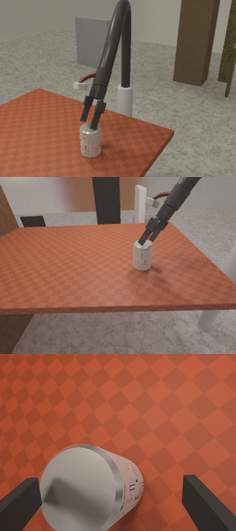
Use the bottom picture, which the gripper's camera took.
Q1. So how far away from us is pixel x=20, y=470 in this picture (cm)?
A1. 28.4 centimetres or so.

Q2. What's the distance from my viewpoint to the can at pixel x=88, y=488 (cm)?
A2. About 12.5 centimetres.

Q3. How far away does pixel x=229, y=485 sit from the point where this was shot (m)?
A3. Roughly 0.193 metres.

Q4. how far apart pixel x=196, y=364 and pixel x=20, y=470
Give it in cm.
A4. That's roughly 31.8 centimetres.

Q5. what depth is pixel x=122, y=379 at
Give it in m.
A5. About 0.260 metres.

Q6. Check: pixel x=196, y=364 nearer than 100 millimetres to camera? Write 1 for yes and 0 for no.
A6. 0

